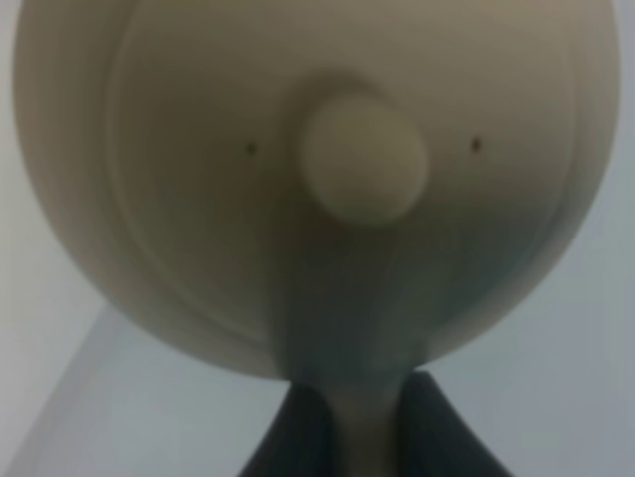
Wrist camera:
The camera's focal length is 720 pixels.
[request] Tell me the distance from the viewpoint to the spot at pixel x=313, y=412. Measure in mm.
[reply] Approx. 102 millimeters
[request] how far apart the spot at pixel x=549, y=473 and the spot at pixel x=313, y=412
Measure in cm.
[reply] Approx. 25.2 centimeters
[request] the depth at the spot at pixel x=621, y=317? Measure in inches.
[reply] Approx. 10.8 inches
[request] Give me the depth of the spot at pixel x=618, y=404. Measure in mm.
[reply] Approx. 294 millimeters
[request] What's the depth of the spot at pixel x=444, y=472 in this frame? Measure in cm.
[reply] Approx. 8.6 centimeters
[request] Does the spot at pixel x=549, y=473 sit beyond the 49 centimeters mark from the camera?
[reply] Nope
